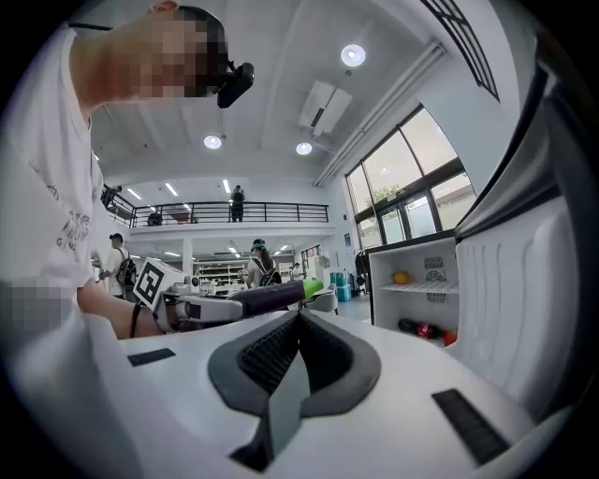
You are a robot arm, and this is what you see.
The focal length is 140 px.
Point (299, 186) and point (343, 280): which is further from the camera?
point (299, 186)
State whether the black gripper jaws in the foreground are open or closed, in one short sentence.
The gripper looks closed, with its fingertips together.
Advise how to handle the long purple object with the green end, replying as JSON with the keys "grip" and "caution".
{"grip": "hold gently around the purple middle", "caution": "avoid squeezing hard, as it could bruise if it is real produce"}
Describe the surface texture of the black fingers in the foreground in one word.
Ridged
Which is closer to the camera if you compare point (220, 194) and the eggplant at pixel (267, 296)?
eggplant at pixel (267, 296)
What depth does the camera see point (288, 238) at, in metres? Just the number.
5.12
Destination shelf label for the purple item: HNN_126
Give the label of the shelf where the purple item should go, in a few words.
Shelf HNN_126
